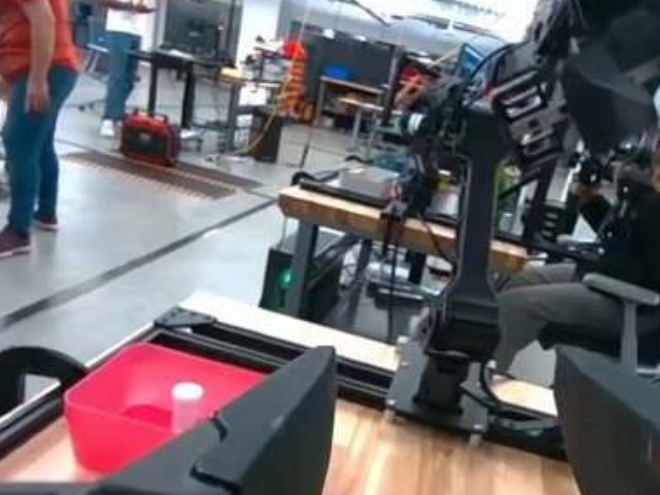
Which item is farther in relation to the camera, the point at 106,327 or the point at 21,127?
the point at 21,127

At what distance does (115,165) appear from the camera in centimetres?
519.0

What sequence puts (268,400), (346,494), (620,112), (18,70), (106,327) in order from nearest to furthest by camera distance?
(268,400) → (620,112) → (346,494) → (106,327) → (18,70)

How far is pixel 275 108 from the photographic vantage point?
5.175m

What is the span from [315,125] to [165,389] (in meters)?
4.715

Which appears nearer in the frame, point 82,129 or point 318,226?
point 318,226

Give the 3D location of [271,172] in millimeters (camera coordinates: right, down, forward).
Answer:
(-542, -721, 5649)

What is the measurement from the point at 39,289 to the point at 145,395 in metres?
2.463

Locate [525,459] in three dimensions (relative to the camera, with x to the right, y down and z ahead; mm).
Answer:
(230, 250, 627)

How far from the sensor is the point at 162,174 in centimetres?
523.0

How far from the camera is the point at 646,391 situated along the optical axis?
0.255 ft

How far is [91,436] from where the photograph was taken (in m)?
0.508

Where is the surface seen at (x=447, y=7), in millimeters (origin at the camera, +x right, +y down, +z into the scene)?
(962, -1945, 4571)

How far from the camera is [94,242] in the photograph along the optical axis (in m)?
3.444

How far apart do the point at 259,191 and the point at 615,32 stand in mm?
4855

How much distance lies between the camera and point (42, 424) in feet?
1.854

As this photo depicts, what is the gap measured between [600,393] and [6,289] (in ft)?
9.986

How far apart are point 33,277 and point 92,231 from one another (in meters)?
0.737

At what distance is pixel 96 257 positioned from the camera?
3.228 meters

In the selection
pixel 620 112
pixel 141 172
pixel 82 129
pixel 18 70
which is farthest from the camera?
pixel 82 129

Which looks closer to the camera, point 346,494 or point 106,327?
point 346,494

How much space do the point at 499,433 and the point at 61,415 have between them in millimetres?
476

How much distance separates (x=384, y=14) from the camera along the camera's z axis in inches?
184.81
